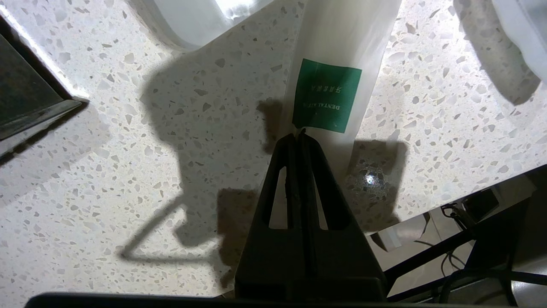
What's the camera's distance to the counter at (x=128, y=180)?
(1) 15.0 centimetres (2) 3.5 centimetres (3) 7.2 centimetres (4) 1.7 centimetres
(1) 15.0 centimetres
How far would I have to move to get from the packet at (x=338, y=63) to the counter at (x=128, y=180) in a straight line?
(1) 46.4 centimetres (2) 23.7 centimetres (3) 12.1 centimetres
(3) 12.1 centimetres
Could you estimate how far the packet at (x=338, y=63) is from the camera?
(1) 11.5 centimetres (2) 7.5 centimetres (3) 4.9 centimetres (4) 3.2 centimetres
(1) 11.5 centimetres
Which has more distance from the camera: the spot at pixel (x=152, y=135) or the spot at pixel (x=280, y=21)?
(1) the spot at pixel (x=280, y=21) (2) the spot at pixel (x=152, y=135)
(2) the spot at pixel (x=152, y=135)
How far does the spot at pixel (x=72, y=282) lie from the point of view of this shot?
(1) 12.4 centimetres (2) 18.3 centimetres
(2) 18.3 centimetres
